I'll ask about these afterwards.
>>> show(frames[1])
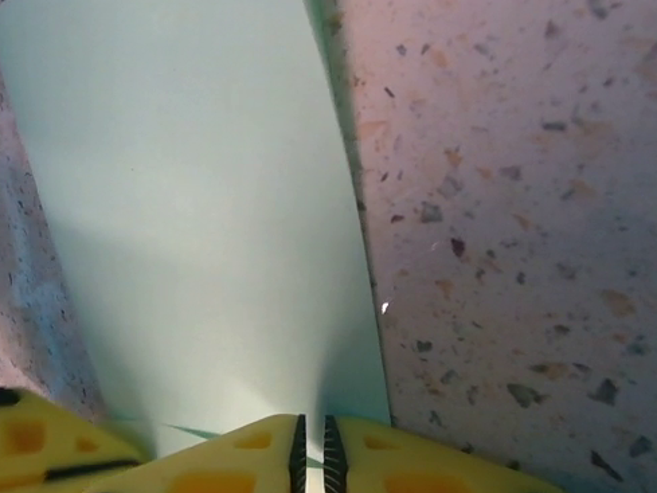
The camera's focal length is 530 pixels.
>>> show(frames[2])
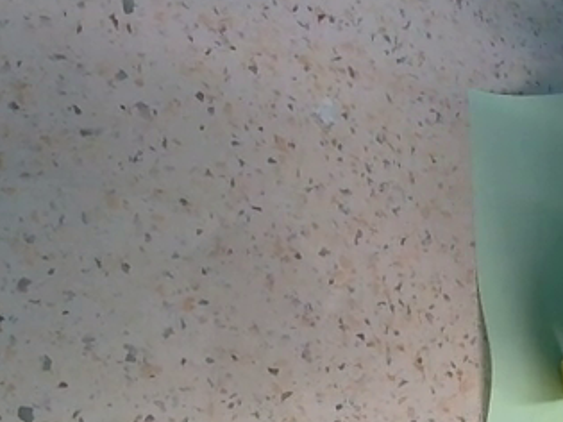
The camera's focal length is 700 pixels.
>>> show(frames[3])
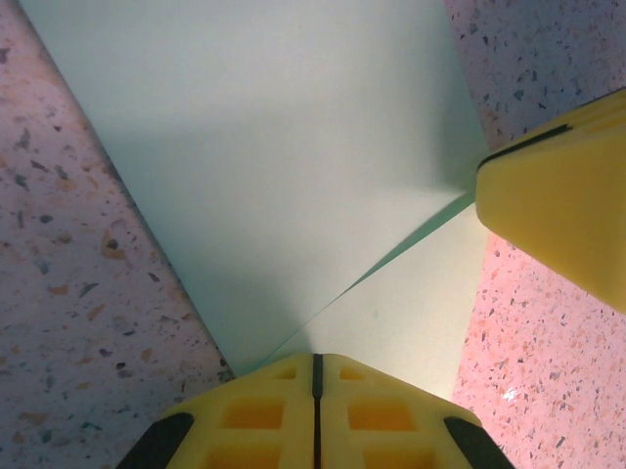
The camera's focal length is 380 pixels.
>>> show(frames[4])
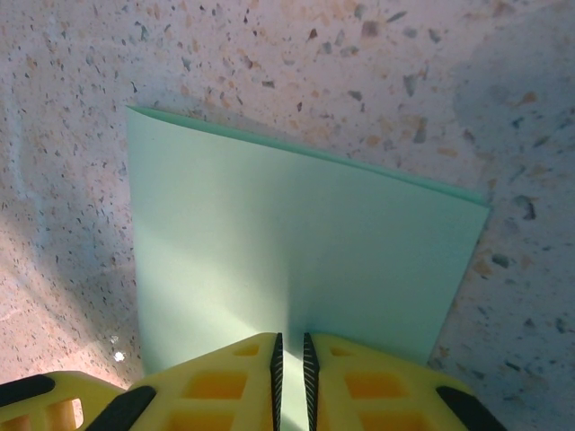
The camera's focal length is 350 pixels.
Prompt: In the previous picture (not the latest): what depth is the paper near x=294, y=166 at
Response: Approx. 90 mm.

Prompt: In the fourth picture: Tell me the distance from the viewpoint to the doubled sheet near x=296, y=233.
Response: Approx. 85 mm.

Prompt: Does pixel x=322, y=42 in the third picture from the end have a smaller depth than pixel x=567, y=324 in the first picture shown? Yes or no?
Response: No.

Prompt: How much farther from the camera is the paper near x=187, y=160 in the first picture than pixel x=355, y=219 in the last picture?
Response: 23 mm.

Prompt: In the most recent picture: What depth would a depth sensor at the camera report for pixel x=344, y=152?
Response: Approx. 74 mm.

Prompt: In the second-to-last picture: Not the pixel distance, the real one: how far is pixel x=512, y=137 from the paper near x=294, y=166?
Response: Approx. 77 mm.

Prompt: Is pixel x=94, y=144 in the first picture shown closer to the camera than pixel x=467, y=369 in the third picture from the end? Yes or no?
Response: Yes.

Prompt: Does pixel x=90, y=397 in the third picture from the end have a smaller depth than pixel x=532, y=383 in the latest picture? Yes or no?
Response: No.

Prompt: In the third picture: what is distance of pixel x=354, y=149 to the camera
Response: Approx. 97 mm.

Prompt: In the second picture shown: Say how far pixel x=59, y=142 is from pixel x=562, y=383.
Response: Approx. 186 mm.

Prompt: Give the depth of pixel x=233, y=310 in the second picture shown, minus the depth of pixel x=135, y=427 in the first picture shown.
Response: 36 mm.

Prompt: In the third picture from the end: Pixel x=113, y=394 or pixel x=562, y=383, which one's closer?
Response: Pixel x=113, y=394.

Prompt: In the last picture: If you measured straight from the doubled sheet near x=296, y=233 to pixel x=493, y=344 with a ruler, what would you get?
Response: Approx. 47 mm.

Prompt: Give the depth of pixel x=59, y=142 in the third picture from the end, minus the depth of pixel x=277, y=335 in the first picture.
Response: 70 mm.

